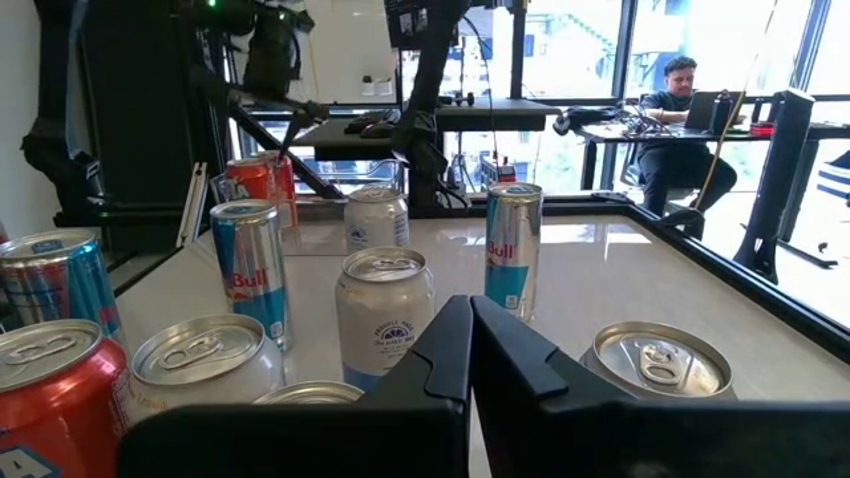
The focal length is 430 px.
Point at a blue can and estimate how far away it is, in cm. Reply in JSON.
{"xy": [246, 231], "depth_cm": 33.0}
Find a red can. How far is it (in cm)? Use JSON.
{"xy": [63, 364], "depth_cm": 19.2}
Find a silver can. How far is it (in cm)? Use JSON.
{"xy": [385, 284], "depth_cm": 25.8}
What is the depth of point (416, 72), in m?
0.705
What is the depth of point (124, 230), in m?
0.747
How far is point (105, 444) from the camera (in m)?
0.207
